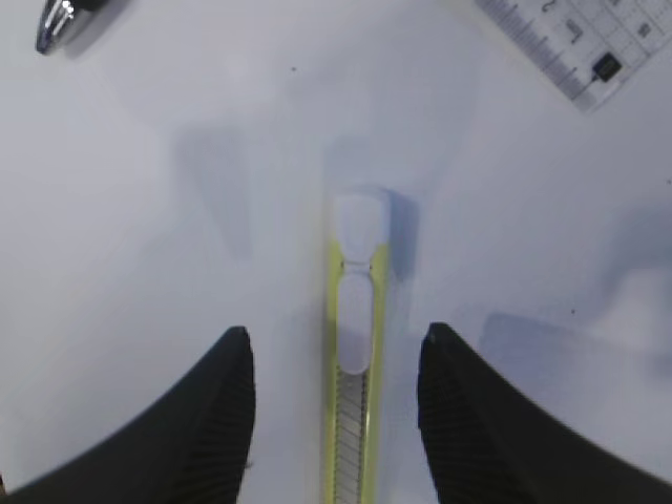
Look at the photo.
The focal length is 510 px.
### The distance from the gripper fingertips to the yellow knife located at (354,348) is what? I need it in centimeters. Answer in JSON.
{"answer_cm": 1.3}

